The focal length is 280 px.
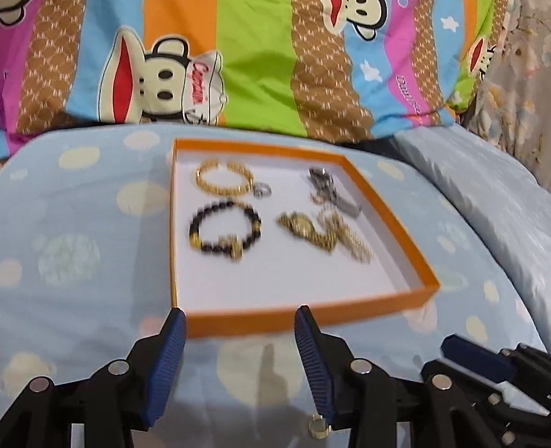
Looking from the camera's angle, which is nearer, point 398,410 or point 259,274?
point 398,410

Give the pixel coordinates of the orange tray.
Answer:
(269, 320)

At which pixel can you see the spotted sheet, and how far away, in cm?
[54, 285], 14.7 cm

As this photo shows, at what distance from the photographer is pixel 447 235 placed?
0.334 metres

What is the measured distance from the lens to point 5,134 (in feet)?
1.004

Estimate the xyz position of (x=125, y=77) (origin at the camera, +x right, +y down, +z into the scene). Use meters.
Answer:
(-0.226, -0.235, 0.356)

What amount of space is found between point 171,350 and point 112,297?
9.7 cm

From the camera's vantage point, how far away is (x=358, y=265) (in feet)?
0.795

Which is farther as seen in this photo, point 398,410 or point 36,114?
point 36,114

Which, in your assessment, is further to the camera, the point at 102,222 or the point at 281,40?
the point at 281,40

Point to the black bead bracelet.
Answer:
(225,229)

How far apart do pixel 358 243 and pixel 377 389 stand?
0.650 feet

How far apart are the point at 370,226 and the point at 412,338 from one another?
13.1 centimetres

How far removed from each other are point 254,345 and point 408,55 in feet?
2.615

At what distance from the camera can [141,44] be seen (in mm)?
332

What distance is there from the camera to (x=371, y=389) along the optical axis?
6.5 cm

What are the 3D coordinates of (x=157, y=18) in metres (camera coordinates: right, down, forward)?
(-0.176, -0.339, 0.340)

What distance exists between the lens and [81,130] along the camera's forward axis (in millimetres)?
307

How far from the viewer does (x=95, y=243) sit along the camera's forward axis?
0.184 m

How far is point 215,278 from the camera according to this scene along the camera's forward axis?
19.3 cm
